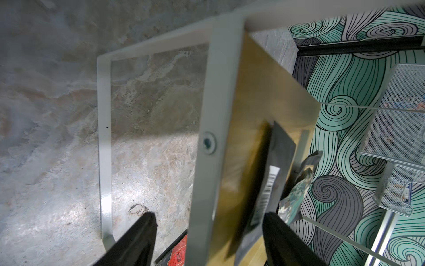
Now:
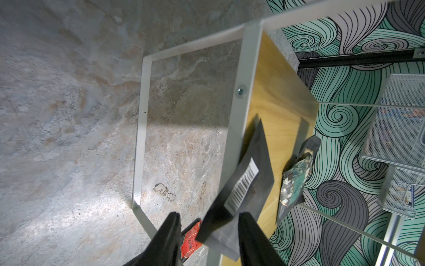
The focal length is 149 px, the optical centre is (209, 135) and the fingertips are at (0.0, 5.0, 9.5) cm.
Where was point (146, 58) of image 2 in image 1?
[101, 59]
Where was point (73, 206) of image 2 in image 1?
[15, 255]
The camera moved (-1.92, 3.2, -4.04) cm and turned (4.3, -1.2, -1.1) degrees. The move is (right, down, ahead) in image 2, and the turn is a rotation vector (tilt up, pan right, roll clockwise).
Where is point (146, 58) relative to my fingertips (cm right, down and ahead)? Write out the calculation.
Same point in image 1: (101, 59)
Lens distortion: small
Corrected for the turn = (101, 59) rotated by (-4.3, 1.2, 1.1) degrees = (111, 72)
Parallax in x = 111 - 146 = -35 px
Pixels from centre = 111 - 209 = -98 px
Depth = (focal length * move right - pixels from centre * move ahead) / parallax = (149 * (-1.92) - (-98) * (-4.04)) / (-35) = (-286.08 - 395.92) / (-35) = -682 / (-35) = 19.5 cm
Right of the camera ~ -8.3 cm
Down from the camera ~ -9.4 cm
From the fingertips = (right, down, depth) - fingertips = (-8.3, -9.4, 19.5) - (0.0, 5.0, 9.5) = (-8.3, -14.4, 10.0) cm
Between the fingers? no
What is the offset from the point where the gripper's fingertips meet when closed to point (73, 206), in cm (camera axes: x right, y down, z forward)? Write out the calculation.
Same point in image 1: (15, 255)
Lens distortion: small
Corrected for the turn = (15, 255) rotated by (-4.3, 1.2, 1.1) degrees = (9, 267)
Parallax in x = 9 - 73 = -64 px
Pixels from centre = 9 - 209 = -200 px
Depth = (focal length * move right - pixels from centre * move ahead) / parallax = (149 * (-1.92) - (-200) * (-4.04)) / (-64) = (-286.08 - 808) / (-64) = -1094.08 / (-64) = 17.1 cm
Right of the camera ~ -15.7 cm
Down from the camera ~ 7.5 cm
From the fingertips = (right, down, depth) - fingertips = (-15.7, 7.5, 17.1) - (0.0, 5.0, 9.5) = (-15.7, 2.5, 7.6) cm
Between the fingers? no
